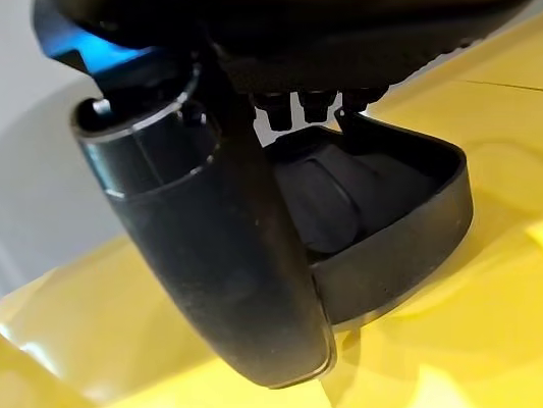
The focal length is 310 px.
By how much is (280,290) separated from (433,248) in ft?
0.24

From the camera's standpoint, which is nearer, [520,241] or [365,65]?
[365,65]

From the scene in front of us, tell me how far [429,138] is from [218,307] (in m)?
0.14

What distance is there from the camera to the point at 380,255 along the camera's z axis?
108 mm

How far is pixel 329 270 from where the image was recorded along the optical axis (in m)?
0.10

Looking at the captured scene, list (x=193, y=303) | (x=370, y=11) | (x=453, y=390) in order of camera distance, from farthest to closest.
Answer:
(x=453, y=390)
(x=193, y=303)
(x=370, y=11)

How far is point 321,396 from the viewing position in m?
0.11

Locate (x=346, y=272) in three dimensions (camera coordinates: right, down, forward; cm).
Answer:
(2.6, 2.3, 10.6)

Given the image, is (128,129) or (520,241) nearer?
(128,129)

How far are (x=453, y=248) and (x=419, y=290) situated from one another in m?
0.02

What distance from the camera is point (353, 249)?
0.345 feet

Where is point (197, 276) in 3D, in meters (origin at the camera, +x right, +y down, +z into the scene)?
(-0.015, 0.015, 0.064)

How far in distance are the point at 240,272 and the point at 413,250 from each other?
0.244ft

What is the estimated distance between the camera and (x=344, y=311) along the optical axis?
0.11 metres

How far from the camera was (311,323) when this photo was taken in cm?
8.2

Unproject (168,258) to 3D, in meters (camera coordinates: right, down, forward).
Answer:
(-0.020, 0.010, 0.062)

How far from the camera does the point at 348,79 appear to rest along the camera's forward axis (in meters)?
0.06

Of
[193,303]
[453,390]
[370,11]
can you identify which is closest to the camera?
[370,11]

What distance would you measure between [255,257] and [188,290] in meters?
0.01

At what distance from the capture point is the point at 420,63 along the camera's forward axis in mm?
60

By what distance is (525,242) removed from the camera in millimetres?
121
